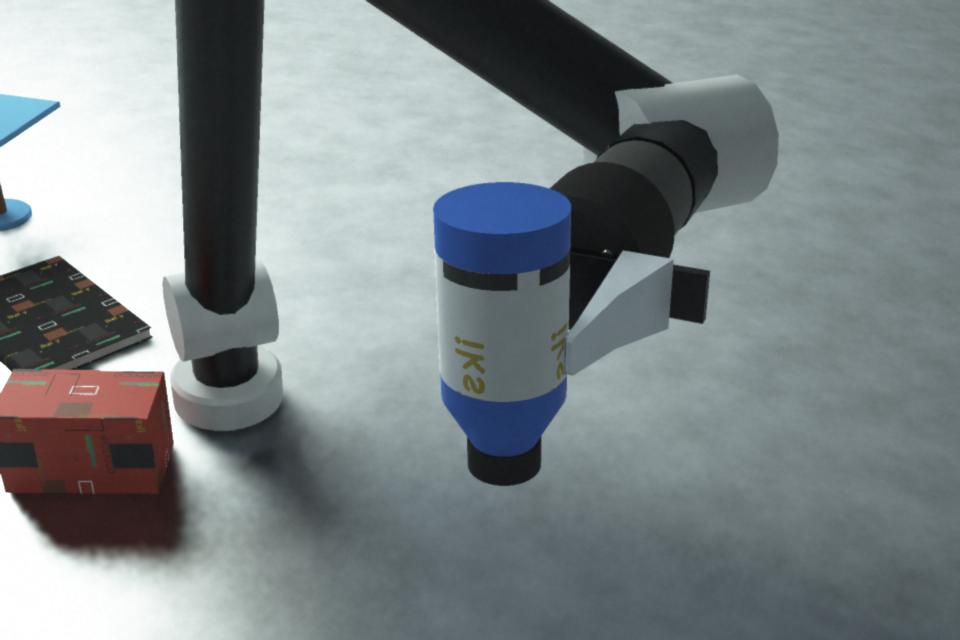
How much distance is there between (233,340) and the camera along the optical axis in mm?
883

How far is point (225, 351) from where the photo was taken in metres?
0.894

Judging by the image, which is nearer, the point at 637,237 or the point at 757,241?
the point at 637,237

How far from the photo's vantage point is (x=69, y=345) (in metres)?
0.993

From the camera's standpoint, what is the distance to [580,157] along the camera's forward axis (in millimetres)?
1453

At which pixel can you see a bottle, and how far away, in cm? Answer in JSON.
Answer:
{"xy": [502, 320], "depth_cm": 36.7}

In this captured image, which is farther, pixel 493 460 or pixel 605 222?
pixel 605 222

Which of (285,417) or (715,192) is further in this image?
(285,417)

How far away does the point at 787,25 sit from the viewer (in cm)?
203.1

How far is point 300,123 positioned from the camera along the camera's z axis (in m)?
1.499

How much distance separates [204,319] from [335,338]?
206 millimetres

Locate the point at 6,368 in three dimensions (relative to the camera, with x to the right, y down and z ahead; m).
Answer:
(-0.442, 0.045, 0.977)

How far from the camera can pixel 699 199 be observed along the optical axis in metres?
0.536

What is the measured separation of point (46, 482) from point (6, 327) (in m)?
0.243

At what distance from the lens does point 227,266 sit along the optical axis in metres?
0.827

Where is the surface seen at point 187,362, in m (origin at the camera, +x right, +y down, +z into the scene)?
(-0.263, 0.038, 0.942)

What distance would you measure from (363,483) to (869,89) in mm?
1267

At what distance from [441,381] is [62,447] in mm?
524
